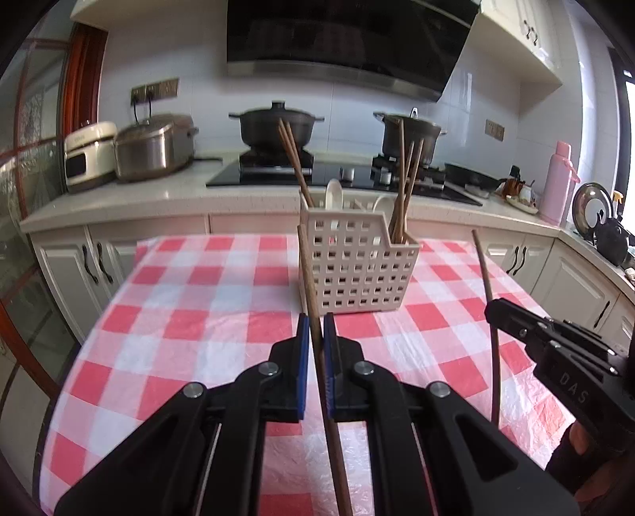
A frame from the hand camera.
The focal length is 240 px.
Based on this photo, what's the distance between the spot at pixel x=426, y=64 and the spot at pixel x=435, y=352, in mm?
1047 mm.
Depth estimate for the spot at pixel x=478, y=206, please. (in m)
0.616 m.
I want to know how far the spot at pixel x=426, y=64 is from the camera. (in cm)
67.9 cm.
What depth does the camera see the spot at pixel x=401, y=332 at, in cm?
30.5 cm.
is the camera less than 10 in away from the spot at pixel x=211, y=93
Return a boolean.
False
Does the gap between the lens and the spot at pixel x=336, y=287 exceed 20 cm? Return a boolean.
True
